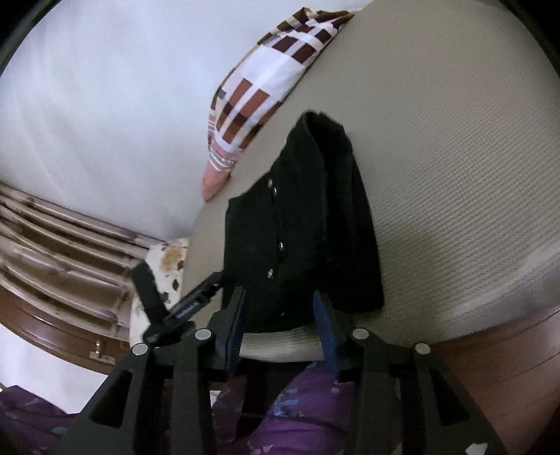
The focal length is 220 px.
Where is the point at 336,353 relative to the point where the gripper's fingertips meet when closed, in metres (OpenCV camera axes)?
(0.020, 0.006, -0.060)

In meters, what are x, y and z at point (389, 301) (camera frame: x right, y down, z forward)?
(0.071, 0.042, 0.120)

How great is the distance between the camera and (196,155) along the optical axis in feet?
2.56

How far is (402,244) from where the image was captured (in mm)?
124

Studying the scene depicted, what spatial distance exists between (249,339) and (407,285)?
0.673ft

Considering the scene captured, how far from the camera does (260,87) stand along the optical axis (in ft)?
1.32

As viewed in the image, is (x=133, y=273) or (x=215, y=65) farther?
(x=215, y=65)

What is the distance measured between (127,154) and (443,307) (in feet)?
3.43

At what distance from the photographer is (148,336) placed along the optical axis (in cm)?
20.6

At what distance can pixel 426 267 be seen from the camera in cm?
10.5

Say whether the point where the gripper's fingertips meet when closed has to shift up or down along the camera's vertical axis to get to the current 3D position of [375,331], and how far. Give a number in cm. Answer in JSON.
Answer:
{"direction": "down", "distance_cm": 2.6}

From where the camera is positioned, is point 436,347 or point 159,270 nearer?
point 436,347

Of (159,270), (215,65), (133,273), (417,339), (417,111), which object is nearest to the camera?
(417,339)

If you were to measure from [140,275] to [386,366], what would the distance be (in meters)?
0.27

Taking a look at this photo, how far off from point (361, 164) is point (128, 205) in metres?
1.23

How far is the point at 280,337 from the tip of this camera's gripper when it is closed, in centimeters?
9.8

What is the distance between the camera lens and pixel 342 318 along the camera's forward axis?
0.281 ft

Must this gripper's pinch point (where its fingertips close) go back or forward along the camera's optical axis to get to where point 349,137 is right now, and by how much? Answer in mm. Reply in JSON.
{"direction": "forward", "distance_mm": 69}

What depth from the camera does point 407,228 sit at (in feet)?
0.41

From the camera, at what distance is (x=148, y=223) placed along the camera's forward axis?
3.759ft

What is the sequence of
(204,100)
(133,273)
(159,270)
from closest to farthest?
(133,273), (204,100), (159,270)

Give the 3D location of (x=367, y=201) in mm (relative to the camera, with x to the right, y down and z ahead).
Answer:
(70, -28, 158)

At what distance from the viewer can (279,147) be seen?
34.9 centimetres

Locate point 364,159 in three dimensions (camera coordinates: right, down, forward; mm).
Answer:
(78, -70, 173)

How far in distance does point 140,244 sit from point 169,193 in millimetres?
492

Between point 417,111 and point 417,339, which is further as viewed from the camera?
point 417,111

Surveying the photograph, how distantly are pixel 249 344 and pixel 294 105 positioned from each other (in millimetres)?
405
